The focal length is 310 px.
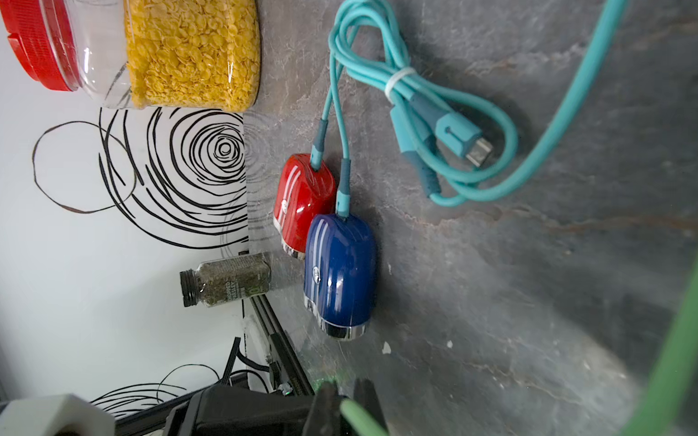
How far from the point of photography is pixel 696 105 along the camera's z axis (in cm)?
7.0

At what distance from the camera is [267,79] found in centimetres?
33.0

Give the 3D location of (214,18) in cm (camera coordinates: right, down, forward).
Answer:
(-13.3, -18.2, 30.2)

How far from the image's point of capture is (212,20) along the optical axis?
30.1 cm

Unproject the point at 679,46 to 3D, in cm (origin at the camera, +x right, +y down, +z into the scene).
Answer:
(7.6, -3.6, 7.2)

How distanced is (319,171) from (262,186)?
20.8cm

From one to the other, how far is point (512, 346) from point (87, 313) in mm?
621

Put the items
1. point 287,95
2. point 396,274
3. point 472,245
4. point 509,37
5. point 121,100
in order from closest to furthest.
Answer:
point 509,37, point 472,245, point 396,274, point 287,95, point 121,100

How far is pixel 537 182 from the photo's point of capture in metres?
0.102

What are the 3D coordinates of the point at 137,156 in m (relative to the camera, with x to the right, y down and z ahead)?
(-0.319, -0.087, 0.460)

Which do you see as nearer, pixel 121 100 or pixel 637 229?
pixel 637 229

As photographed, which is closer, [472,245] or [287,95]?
[472,245]

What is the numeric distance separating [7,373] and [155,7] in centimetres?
56.3

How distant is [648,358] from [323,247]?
137 millimetres

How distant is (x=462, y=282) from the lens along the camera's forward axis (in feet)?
0.438

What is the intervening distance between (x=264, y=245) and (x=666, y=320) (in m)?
0.396

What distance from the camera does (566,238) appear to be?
9.6cm

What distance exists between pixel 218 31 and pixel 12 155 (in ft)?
1.094

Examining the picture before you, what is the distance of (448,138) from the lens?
0.106 meters

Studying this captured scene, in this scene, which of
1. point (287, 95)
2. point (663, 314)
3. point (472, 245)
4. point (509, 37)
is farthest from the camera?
point (287, 95)

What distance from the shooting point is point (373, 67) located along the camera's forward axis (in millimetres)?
135

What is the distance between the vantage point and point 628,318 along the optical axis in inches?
3.36

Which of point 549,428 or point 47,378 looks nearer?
point 549,428
